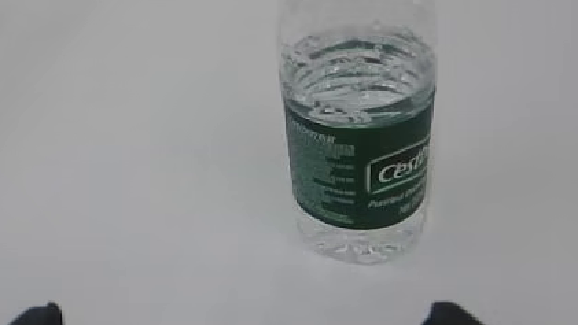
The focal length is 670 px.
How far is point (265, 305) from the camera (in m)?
0.293
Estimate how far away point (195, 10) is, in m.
0.504
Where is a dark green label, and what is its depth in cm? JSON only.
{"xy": [357, 176], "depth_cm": 26.4}
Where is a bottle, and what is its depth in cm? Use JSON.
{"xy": [357, 15], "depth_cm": 23.8}
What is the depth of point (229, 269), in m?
0.310
